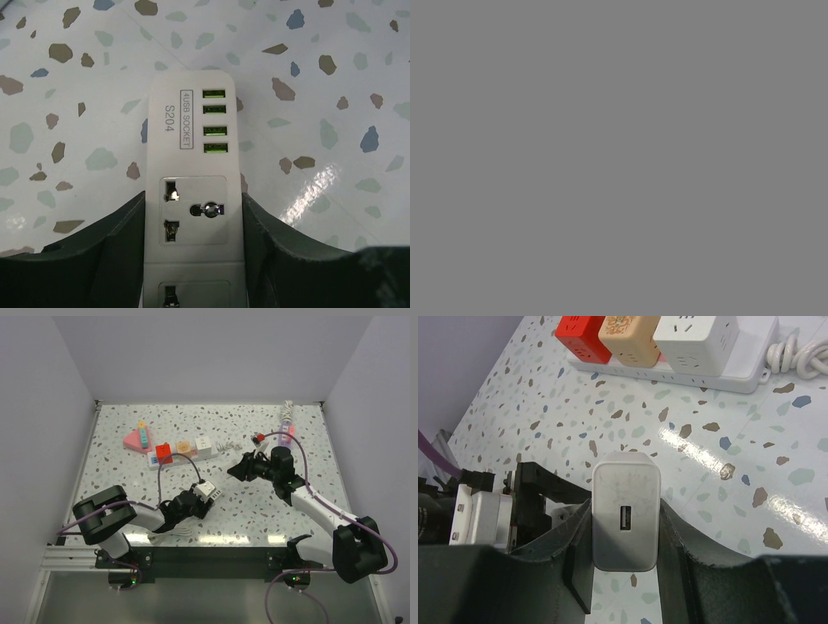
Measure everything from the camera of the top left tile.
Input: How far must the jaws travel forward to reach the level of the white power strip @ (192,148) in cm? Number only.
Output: 1.1
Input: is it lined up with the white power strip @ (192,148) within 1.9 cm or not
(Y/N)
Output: N
